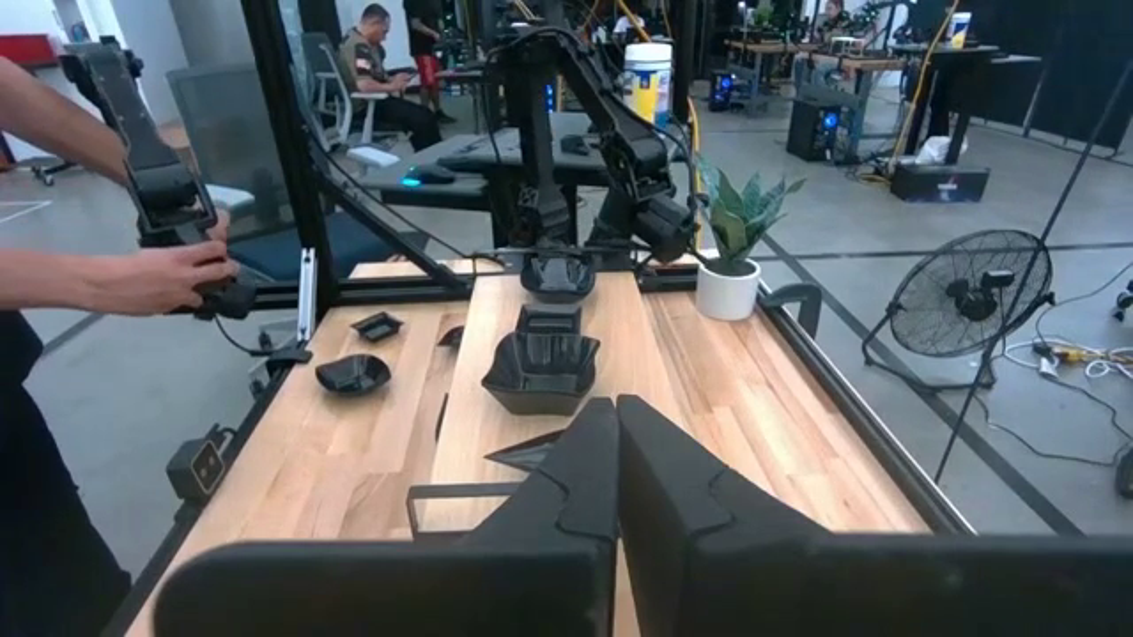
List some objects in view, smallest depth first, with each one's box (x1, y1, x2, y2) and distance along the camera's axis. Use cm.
- black plastic bowl: [482, 333, 600, 416], 47.0 cm
- small black square dish: [315, 354, 391, 396], 74.9 cm
- potted green plant: [696, 159, 805, 320], 88.3 cm
- small black square dish: [352, 311, 404, 343], 88.5 cm
- black computer mouse: [404, 163, 457, 184], 140.3 cm
- black computer mouse: [1115, 449, 1133, 499], 171.7 cm
- gray office chair: [168, 64, 393, 281], 187.2 cm
- black floor fan: [862, 230, 1053, 391], 202.1 cm
- black computer tower: [786, 99, 841, 161], 481.0 cm
- black computer tower: [710, 71, 735, 111], 581.1 cm

